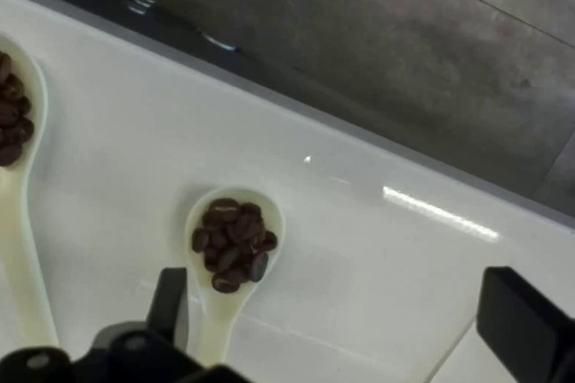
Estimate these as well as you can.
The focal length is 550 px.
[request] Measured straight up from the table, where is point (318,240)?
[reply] 0 millimetres
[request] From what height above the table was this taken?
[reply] 191 millimetres
